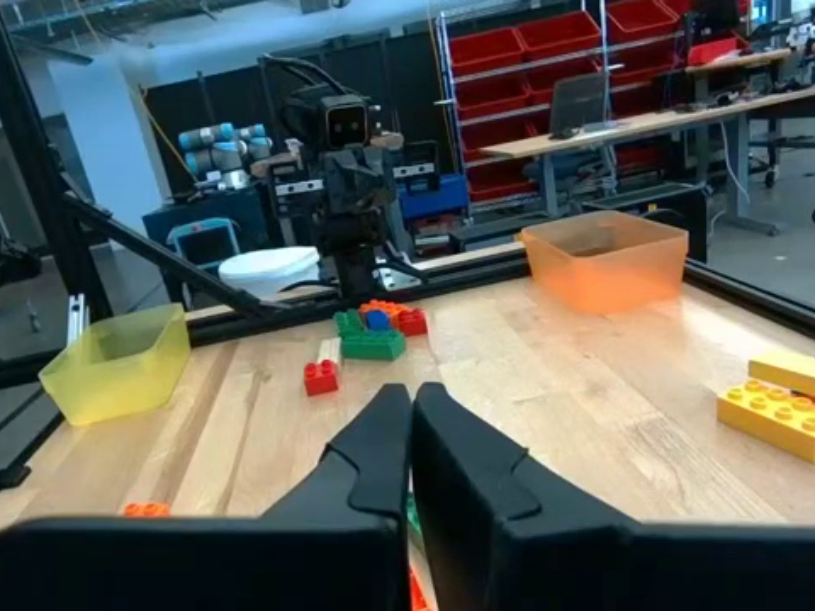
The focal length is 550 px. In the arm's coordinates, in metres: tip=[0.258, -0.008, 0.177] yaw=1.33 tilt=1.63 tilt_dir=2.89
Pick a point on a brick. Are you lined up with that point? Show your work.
Brick: at (805, 426)
Where the gripper would land if lowered vertically: below the image
Gap right in the image ~ 0.224 m
Gap up in the image ~ 0.194 m
Image right, in the arm's axes = (cos(yaw), sin(yaw)) = (cos(1.33), sin(1.33)) = (0.238, 0.971)
Image up, in the arm's axes = (-sin(yaw), cos(yaw)) = (-0.971, 0.238)
Move = gap right * image right + gap up * image up = 0.224 * (0.238, 0.971) + 0.194 * (-0.971, 0.238) = (-0.135, 0.264) m
New position = tip + move = (0.258, -0.008) + (-0.135, 0.264) = (0.123, 0.256) m
Distance to move = sqrt((-0.135)**2 + 0.264**2) = 0.297 m
Lined up (within 0.02 m)? 0.297 >= 0.02, so no
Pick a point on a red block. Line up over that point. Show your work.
Red block: at (321, 381)
Where the gripper would land if lowered vertically: below the image
Gap right in the image ~ -0.088 m
Gap up in the image ~ 0.402 m
Image right, in the arm's axes = (cos(yaw), sin(yaw)) = (cos(1.33), sin(1.33)) = (0.238, 0.971)
Image up, in the arm's axes = (-sin(yaw), cos(yaw)) = (-0.971, 0.238)
Move = gap right * image right + gap up * image up = -0.088 * (0.238, 0.971) + 0.402 * (-0.971, 0.238) = (-0.411, 0.010) m
New position = tip + move = (0.258, -0.008) + (-0.411, 0.010) = (-0.153, 0.002) m
Distance to move = sqrt((-0.411)**2 + 0.010**2) = 0.411 m
Lined up already (within 0.02 m)? 0.411 >= 0.02, so no
